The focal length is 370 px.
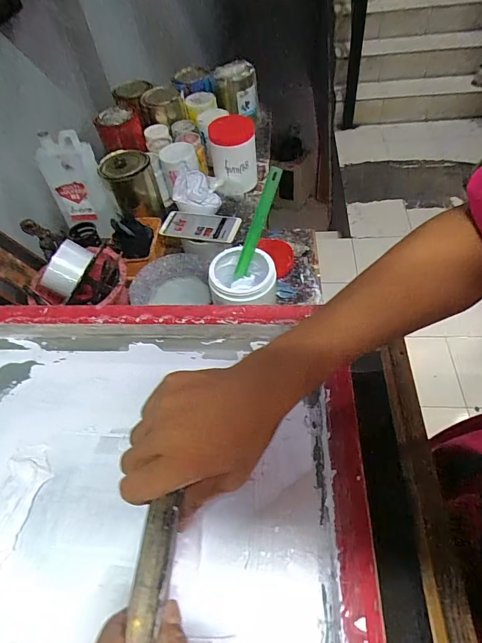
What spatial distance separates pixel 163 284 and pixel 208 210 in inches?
8.81

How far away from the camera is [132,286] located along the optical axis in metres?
0.676

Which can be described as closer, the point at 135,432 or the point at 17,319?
the point at 135,432

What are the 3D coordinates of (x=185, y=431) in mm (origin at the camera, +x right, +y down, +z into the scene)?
(-38, 75, 256)

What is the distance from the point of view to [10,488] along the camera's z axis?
361 millimetres

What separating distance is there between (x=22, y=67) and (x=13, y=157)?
202 millimetres

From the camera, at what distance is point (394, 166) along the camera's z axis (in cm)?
218.3

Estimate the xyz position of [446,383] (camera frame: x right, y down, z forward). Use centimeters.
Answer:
(76.3, 23.1, 138.5)

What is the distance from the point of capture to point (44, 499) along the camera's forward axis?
1.180 ft

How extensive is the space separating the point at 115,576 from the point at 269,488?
15.1 cm

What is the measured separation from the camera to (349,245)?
6.280 ft

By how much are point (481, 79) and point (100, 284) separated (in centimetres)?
251.6

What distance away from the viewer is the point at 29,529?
344mm

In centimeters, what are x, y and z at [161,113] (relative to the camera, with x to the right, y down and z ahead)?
(-20.0, -52.5, 94.2)

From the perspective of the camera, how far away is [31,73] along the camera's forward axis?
825mm

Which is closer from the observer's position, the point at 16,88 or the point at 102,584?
the point at 102,584

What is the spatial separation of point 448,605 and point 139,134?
1.004m

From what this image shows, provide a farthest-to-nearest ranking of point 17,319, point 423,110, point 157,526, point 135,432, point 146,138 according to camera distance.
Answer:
point 423,110 → point 146,138 → point 17,319 → point 135,432 → point 157,526

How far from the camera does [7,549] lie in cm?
33.4

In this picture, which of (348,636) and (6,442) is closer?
(348,636)

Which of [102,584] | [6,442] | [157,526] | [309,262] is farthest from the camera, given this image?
[309,262]

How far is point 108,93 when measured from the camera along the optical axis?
1.030m

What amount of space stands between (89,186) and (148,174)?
4.75 inches
